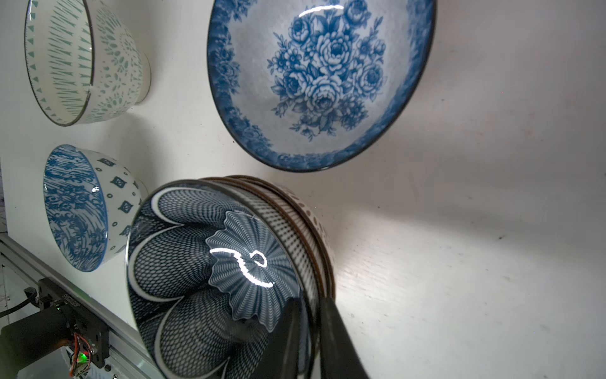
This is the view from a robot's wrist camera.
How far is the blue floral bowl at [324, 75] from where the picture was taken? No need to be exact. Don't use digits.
fourteen centimetres

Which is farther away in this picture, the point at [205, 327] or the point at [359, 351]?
the point at [359, 351]

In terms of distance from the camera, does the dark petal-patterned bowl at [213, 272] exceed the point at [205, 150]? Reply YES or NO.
NO

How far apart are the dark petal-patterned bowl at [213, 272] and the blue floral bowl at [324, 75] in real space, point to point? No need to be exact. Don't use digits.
fifteen centimetres

